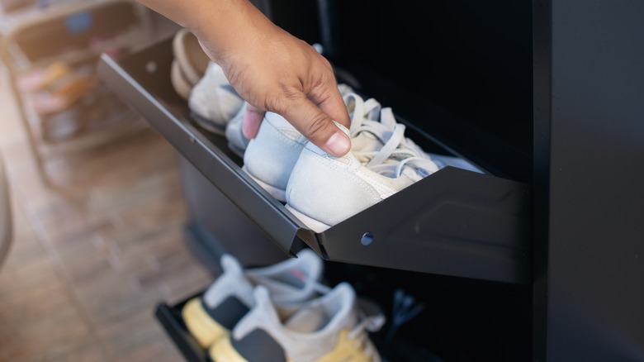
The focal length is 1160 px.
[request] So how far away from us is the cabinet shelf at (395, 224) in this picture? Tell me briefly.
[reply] About 0.99m.
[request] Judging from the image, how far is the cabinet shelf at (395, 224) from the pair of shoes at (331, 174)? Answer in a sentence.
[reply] That's roughly 0.07m.
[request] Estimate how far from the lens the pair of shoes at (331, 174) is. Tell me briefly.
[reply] Around 1.01m.
